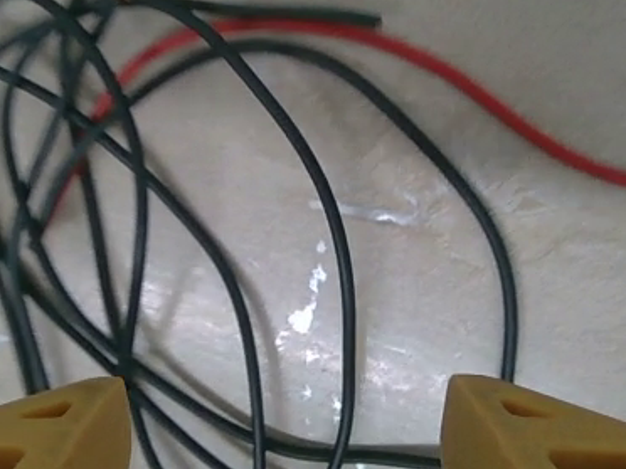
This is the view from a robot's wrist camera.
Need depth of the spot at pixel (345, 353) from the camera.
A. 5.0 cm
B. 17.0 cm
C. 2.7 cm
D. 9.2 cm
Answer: B
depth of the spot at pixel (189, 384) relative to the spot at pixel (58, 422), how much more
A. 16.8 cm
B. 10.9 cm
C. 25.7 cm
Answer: B
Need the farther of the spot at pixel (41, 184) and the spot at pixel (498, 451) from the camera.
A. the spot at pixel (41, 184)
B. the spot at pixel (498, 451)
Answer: A
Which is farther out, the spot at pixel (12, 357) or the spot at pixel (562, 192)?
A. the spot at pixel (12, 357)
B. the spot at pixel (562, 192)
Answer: A
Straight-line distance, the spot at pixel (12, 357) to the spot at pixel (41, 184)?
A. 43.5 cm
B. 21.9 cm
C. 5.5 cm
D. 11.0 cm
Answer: C
